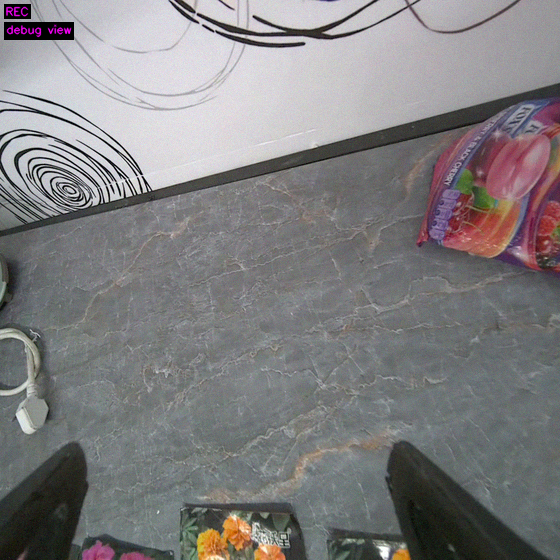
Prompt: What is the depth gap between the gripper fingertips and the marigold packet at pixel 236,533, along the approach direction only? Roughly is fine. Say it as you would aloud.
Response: Eight centimetres.

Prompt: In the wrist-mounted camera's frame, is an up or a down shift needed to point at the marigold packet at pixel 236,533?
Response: Down.

